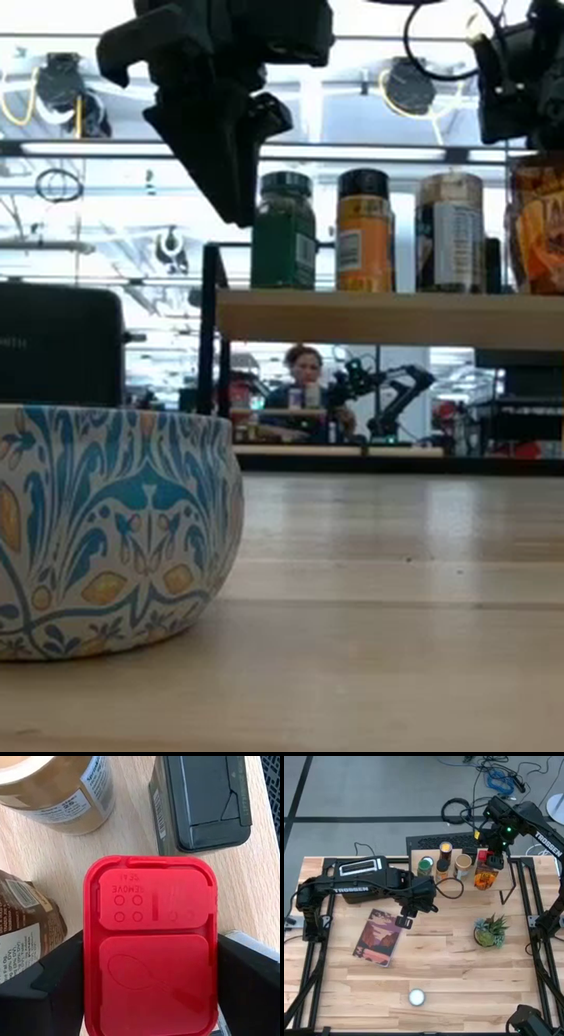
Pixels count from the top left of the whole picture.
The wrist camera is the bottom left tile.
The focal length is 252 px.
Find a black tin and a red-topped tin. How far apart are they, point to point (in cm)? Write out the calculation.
Black tin: pixel (202, 799), depth ≈ 10.0 cm
Red-topped tin: pixel (149, 943), depth ≈ 8.4 cm
Difference across the image ≈ 5.9 cm
Depth difference = 10.0 − 8.4 = 1.6 cm
Total distance = √(difference across the image² + depth difference²) = √(5.9² + 1.6²) = 6.1 cm
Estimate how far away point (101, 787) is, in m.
0.13
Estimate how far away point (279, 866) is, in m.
0.18
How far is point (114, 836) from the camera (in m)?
0.18
